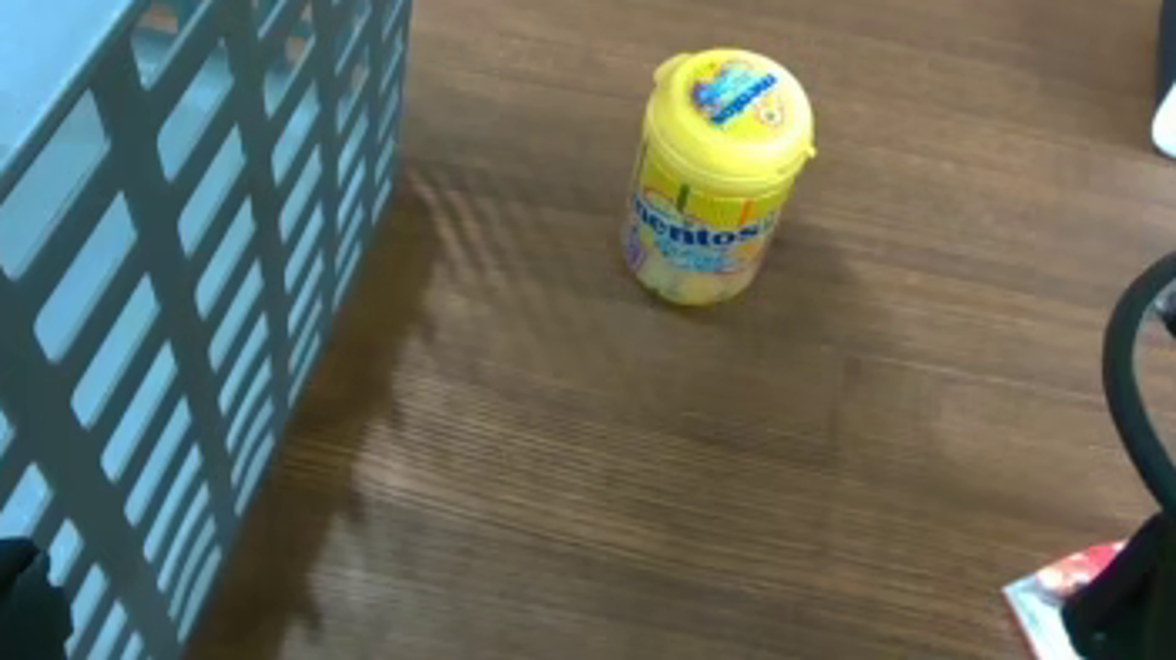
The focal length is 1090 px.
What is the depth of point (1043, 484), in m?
0.394
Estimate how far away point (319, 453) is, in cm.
37.0
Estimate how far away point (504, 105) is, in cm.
47.8
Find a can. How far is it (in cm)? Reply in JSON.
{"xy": [728, 115], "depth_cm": 36.0}
